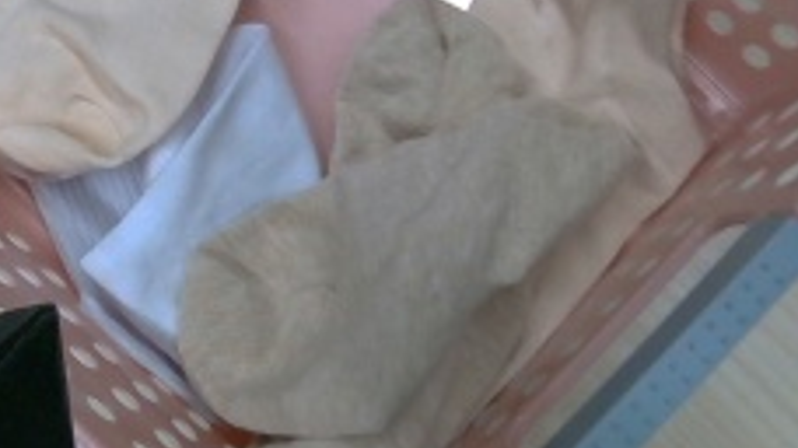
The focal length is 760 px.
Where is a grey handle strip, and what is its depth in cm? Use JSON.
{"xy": [677, 365], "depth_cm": 16.4}
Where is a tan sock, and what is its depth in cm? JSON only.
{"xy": [414, 285], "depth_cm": 20.6}
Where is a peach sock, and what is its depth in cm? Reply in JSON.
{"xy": [99, 5], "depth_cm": 22.7}
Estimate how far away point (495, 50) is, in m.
0.236
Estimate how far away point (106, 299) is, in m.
0.219
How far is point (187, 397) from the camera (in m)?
0.224
